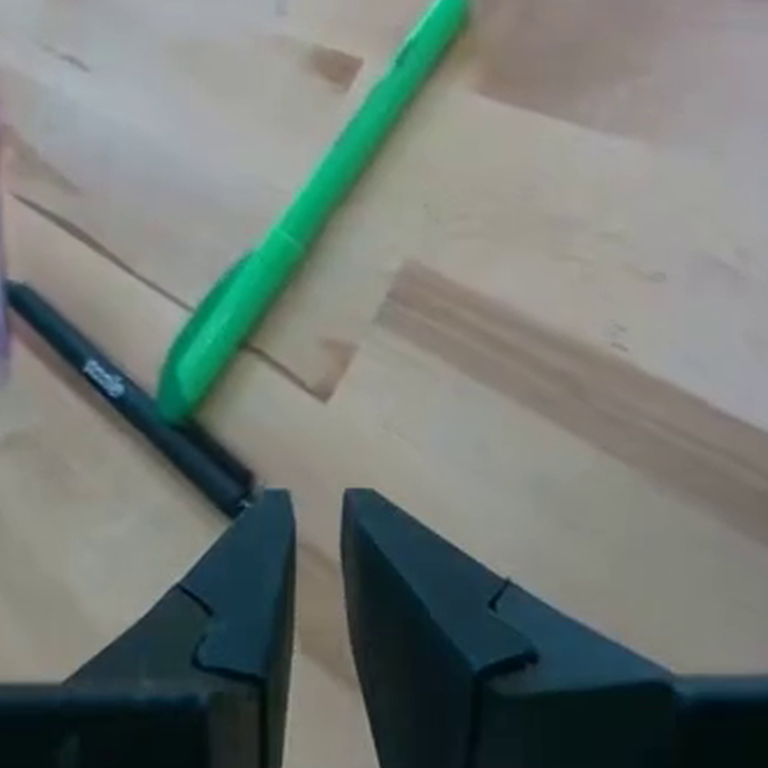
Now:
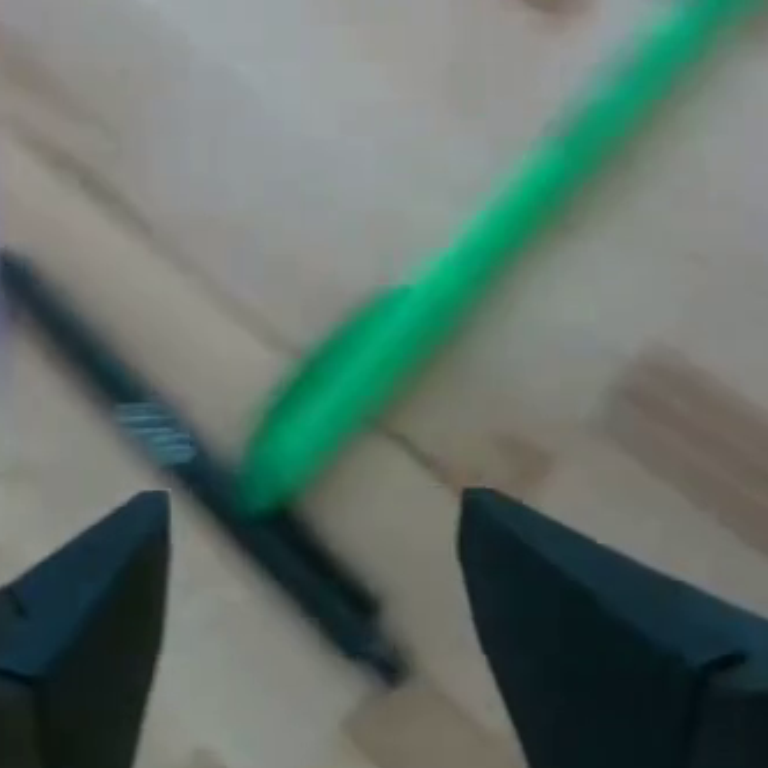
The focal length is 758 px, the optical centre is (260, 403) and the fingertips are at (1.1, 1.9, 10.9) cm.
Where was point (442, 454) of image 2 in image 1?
[287, 358]
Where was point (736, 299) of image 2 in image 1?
[452, 226]
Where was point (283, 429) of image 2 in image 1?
[183, 360]
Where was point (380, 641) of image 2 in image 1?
[250, 500]
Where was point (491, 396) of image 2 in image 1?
[313, 315]
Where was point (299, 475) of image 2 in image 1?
[196, 390]
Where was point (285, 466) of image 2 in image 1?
[186, 385]
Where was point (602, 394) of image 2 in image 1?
[381, 300]
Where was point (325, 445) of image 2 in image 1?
[212, 366]
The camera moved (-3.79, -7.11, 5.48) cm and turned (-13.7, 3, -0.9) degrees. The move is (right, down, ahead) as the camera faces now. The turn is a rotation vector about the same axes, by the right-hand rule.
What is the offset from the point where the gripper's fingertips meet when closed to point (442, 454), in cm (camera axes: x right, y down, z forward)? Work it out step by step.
Same point in image 1: (287, 358)
Lens distortion: small
Corrected for the turn = (287, 358) rotated by (13.7, -3, 0.9) degrees = (250, 170)
Disparity in y = 170 - 454 = -284 px
Pixels from centre = 170 - 403 = -233 px
Depth = (focal length · move down - pixels from centre · move ahead) / disparity = (758 · (-7.11) - (-233) · 5.48) / (-284) = (-5389.38 - (-1276.84)) / (-284) = -4112.54 / (-284) = 14.5 cm
Right of the camera = (x - centre x) · depth / focal length = (442 - 260) · 14.5 / 758 = 3.5 cm
Down from the camera = (y - centre y) · depth / focal length = (454 - 403) · 14.5 / 758 = 1.0 cm
From the fingertips = (right, down, depth) - fingertips = (3.5, 1.0, 14.5) - (1.1, 1.9, 10.9) = (2.4, -0.9, 3.6) cm
Between the fingers? no
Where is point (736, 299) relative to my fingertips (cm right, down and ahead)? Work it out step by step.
Same point in image 1: (452, 226)
Lens distortion: small
Corrected for the turn = (452, 226) rotated by (13.7, -3, 0.9) degrees = (430, 26)
Disparity in x = 430 - 736 = -306 px
Pixels from centre = 430 - 260 = 170 px
Depth = (focal length · move right - pixels from centre · move ahead) / disparity = (758 · (-3.79) - 170 · 5.48) / (-306) = (-2872.82 - 931.6) / (-306) = -3804.42 / (-306) = 12.4 cm
Right of the camera = (x - centre x) · depth / focal length = (736 - 260) · 12.4 / 758 = 7.8 cm
Down from the camera = (y - centre y) · depth / focal length = (299 - 403) · 12.4 / 758 = -1.7 cm
From the fingertips = (right, down, depth) - fingertips = (7.8, -1.7, 12.4) - (1.1, 1.9, 10.9) = (6.7, -3.6, 1.5) cm
Between the fingers? no
